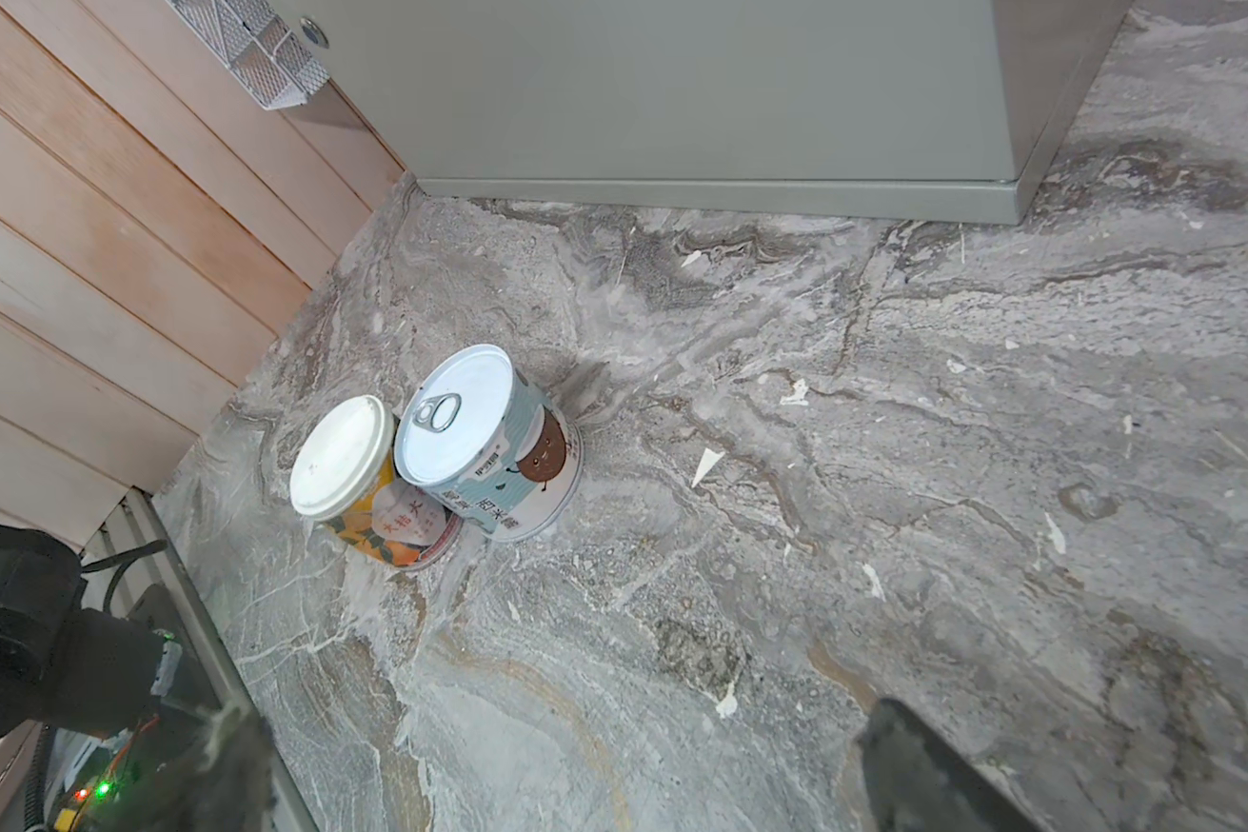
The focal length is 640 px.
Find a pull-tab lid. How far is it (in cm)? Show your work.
Location: (455, 410)
Opposite edges: (408, 479), (501, 349)
Apparent size = √((501 - 408)² + (479 - 349)²) = 160 px
Real size ≈ 7.4 cm
Depth = focal length × real size / apparent size = 640 × 7.4 / 160 = 29.6 cm
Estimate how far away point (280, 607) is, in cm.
40.9
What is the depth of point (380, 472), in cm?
31.6
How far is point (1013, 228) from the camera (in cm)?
26.6
